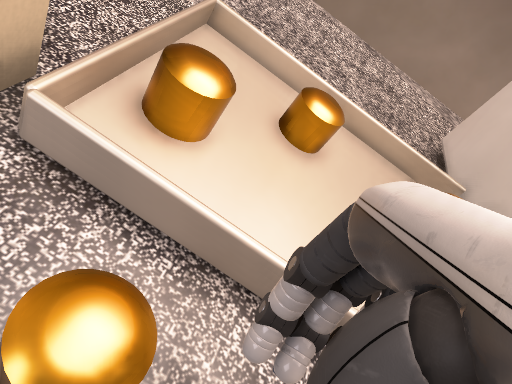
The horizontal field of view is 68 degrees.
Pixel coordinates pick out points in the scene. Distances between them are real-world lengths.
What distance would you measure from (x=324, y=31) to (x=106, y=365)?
3.216 feet

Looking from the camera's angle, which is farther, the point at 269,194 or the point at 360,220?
the point at 269,194

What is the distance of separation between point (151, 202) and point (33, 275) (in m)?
0.103

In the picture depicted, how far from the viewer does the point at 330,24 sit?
3.492ft

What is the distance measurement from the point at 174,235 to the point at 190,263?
0.030 metres

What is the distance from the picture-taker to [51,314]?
0.652ft

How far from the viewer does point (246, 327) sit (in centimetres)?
34.2

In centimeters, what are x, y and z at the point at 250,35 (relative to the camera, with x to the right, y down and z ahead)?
(-0.9, -25.6, 62.5)

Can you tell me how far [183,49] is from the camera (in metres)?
0.395

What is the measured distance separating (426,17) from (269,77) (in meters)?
1.279

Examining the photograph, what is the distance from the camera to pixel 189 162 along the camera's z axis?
41.2cm

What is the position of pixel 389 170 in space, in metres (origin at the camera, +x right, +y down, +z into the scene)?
(0.230, -0.037, 0.660)

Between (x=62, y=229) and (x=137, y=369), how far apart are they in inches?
5.93

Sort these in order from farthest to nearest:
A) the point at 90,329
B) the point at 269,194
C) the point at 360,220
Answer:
the point at 269,194
the point at 90,329
the point at 360,220

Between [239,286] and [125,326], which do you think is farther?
[239,286]

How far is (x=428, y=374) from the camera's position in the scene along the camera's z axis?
8.9cm

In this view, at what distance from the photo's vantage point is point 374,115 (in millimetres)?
819

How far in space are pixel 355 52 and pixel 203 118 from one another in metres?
0.757

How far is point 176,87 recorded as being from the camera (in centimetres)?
38.1

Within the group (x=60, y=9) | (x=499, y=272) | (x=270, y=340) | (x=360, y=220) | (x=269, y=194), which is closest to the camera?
(x=499, y=272)

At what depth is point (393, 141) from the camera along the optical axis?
657 millimetres

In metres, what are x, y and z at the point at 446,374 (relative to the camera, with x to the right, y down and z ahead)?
(0.043, 0.041, 0.086)
